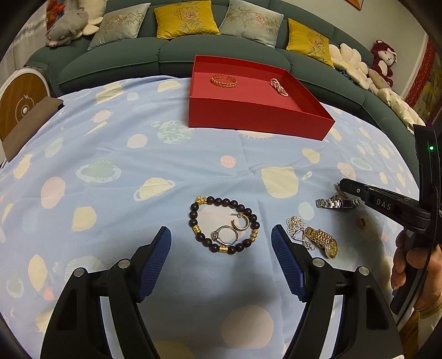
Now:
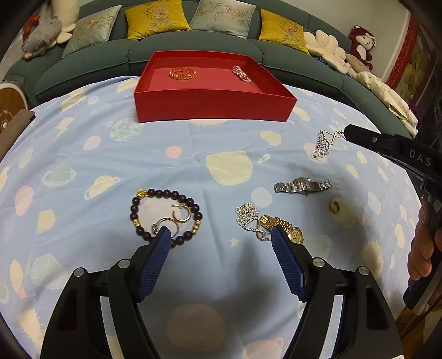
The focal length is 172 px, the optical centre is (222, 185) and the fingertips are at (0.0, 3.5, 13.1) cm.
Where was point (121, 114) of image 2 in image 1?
[168, 116]
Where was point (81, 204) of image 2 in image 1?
[130, 205]
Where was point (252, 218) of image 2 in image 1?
[299, 230]
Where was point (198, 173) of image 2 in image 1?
[255, 185]
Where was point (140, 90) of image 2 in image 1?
[194, 95]
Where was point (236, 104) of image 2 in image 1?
[284, 121]
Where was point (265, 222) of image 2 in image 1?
[309, 233]
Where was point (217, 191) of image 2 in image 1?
[271, 203]
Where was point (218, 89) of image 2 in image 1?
[267, 105]
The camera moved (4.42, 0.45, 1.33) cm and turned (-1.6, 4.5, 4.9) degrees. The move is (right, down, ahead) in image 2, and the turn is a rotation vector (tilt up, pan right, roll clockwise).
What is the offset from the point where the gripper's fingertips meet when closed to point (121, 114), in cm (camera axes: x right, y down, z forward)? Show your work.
Match in image 1: (168, 116)
Lens distortion: too large to triangulate
Depth by eye ≈ 21.3 cm
Right of the camera ≈ -15.4 cm
Down from the camera ≈ -10.8 cm
From the fingertips = (right, down, depth) - fingertips = (-15.4, -10.8, 21.3) - (0.0, 3.5, 13.1) = (-15.4, -14.3, 8.2) cm
Between the fingers? no
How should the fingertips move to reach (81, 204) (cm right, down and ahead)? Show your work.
Match in image 1: (130, 205)
Lens distortion: too large to triangulate
Depth by eye ≈ 13.2 cm
Right of the camera ≈ -14.4 cm
Down from the camera ≈ 1.9 cm
From the fingertips = (right, down, depth) - fingertips = (-14.4, 1.9, 13.2) - (0.0, 3.5, 13.1) = (-14.4, -1.6, 0.1) cm
Between the fingers? no
